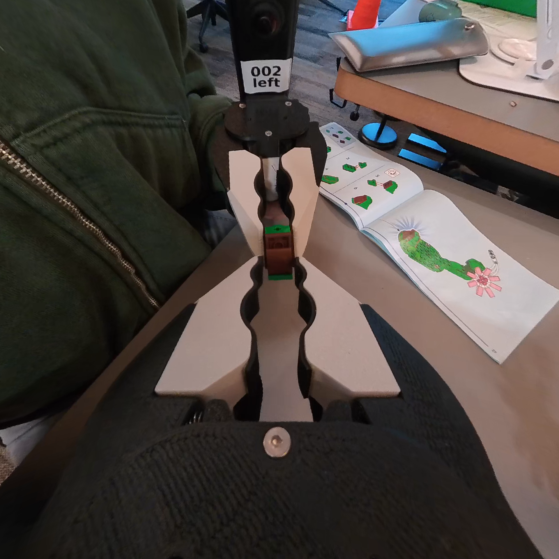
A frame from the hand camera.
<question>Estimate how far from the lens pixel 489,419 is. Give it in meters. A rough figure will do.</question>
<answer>0.21</answer>
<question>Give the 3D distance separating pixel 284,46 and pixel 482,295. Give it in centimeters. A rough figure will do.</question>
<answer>30</answer>
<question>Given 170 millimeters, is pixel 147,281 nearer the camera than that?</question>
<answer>nope</answer>
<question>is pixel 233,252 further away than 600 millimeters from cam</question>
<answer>nope</answer>
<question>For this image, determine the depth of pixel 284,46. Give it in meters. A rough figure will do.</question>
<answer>0.17</answer>
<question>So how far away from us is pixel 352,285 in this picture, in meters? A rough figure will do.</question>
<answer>0.26</answer>
